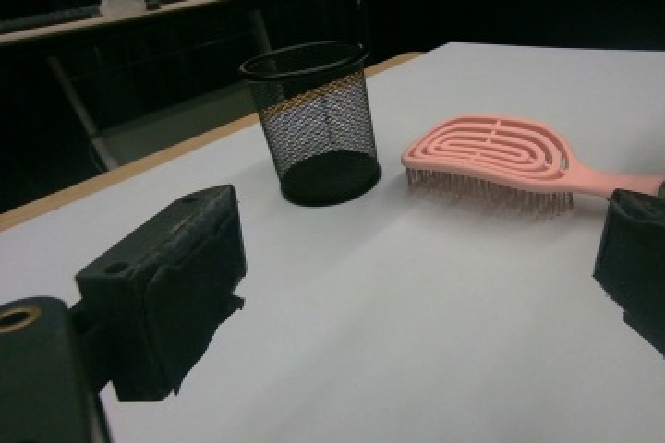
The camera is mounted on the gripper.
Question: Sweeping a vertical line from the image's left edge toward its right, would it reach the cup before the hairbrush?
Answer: yes

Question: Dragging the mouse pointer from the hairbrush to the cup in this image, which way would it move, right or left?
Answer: left

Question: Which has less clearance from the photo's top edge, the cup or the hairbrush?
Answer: the cup

